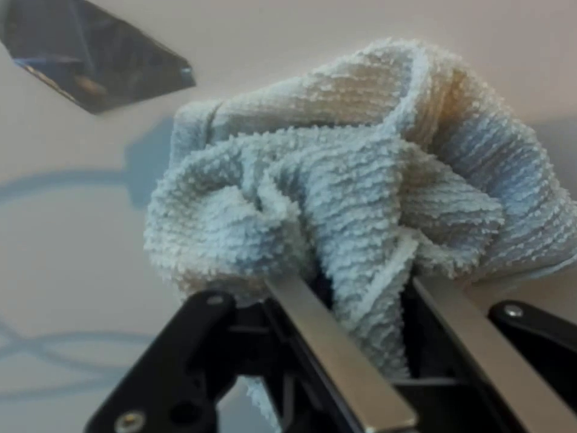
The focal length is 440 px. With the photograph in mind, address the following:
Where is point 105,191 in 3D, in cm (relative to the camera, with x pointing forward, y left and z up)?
(16.9, 7.0, 1.0)

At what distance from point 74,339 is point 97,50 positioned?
0.120 m

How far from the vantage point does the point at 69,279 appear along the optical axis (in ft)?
0.590

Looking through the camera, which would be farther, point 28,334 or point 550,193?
point 28,334

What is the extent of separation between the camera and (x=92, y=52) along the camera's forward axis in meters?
0.154

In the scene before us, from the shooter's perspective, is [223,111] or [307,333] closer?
[307,333]

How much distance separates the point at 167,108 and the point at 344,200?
0.077 metres

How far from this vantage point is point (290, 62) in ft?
0.519

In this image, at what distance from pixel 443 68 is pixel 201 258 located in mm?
92

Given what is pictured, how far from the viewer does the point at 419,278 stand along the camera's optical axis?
0.393 feet

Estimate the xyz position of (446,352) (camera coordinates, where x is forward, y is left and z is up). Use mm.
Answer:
(101, -36, -31)

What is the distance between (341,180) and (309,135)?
22 millimetres

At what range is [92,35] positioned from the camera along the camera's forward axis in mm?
152

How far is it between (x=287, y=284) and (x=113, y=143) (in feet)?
0.296

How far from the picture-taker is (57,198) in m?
0.169

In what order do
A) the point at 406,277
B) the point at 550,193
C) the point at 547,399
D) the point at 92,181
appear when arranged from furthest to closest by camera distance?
1. the point at 92,181
2. the point at 550,193
3. the point at 406,277
4. the point at 547,399

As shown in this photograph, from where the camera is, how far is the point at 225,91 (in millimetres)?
160

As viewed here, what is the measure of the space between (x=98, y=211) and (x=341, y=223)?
0.100 m

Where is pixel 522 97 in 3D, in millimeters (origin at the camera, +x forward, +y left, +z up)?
(169, -88, 45)

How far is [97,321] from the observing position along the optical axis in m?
0.188

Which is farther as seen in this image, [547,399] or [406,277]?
[406,277]

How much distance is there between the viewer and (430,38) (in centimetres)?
15.9

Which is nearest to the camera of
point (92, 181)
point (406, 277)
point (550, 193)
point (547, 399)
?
point (547, 399)
